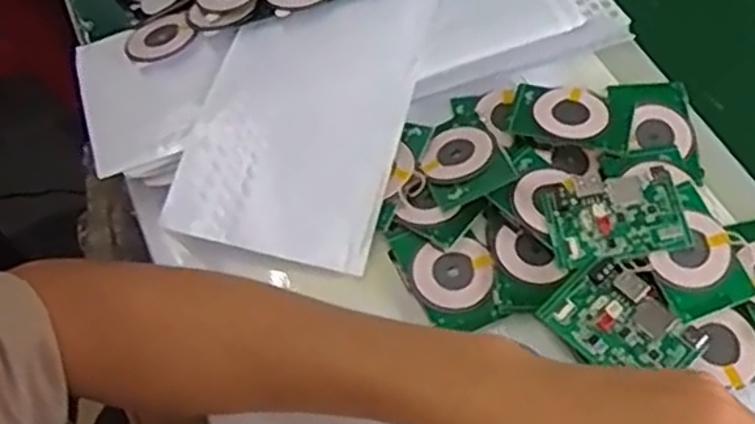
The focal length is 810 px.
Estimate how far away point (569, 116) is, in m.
0.41
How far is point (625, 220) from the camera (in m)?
0.37
